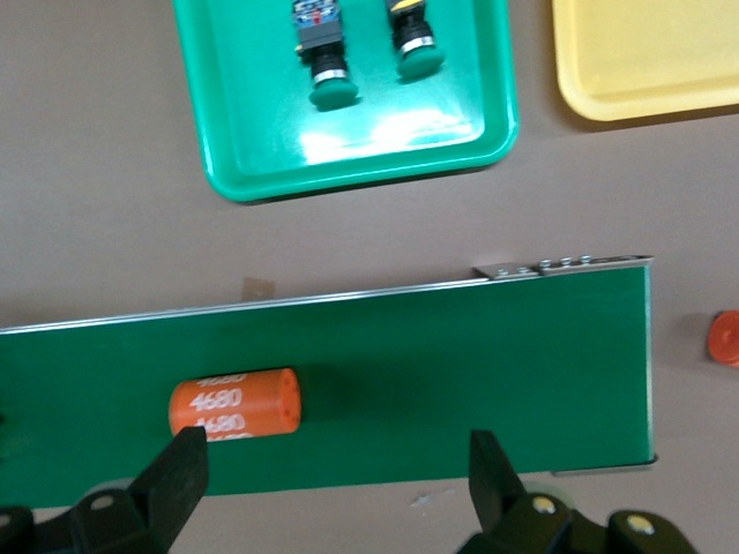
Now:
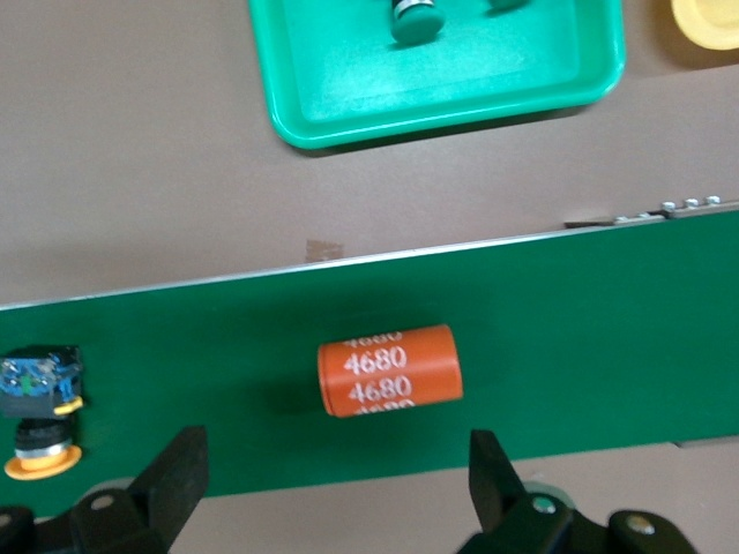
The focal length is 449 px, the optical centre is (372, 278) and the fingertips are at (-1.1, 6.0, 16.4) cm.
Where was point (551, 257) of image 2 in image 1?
[435, 308]
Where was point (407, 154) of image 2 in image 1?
[331, 203]
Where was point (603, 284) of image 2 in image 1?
[481, 332]
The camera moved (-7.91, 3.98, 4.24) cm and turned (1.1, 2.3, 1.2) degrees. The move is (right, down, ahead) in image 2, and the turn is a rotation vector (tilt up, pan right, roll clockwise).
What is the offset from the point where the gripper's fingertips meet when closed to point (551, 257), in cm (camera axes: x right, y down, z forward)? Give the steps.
Match in image 1: (435, 308)
Lens distortion: small
Corrected for the turn = (435, 308) rotated by (-1.1, -2.3, -1.2) degrees = (417, 315)
Disparity in x = 417 - 551 = -134 px
Pixels from centre = 417 - 372 = 45 px
Depth = (focal length × move right - pixels from centre × move ahead) / disparity = (449 × (-7.91) - 45 × 4.24) / (-134) = (-3551.59 - 190.8) / (-134) = -3742.39 / (-134) = 27.9 cm
Right of the camera = (x - centre x) × depth / focal length = (551 - 372) × 27.9 / 449 = 11.1 cm
Down from the camera = (y - centre y) × depth / focal length = (257 - 278) × 27.9 / 449 = -1.3 cm
Offset = (right, down, depth) - fingertips = (11.1, -1.3, 27.9) - (-1.1, 6.0, 16.4) = (12.2, -7.3, 11.5) cm
Between the fingers? no
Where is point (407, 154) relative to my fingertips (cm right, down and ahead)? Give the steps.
Match in image 1: (331, 203)
Lens distortion: small
Corrected for the turn = (331, 203) rotated by (-1.1, -2.3, -1.2) degrees = (311, 213)
Disparity in x = 311 - 407 = -96 px
Pixels from centre = 311 - 372 = -61 px
Depth = (focal length × move right - pixels from centre × move ahead) / disparity = (449 × (-7.91) - (-61) × 4.24) / (-96) = (-3551.59 - (-258.64)) / (-96) = -3292.95 / (-96) = 34.3 cm
Right of the camera = (x - centre x) × depth / focal length = (407 - 372) × 34.3 / 449 = 2.7 cm
Down from the camera = (y - centre y) × depth / focal length = (154 - 278) × 34.3 / 449 = -9.5 cm
Offset = (right, down, depth) - fingertips = (2.7, -9.5, 34.3) - (-1.1, 6.0, 16.4) = (3.8, -15.5, 17.9) cm
Between the fingers? no
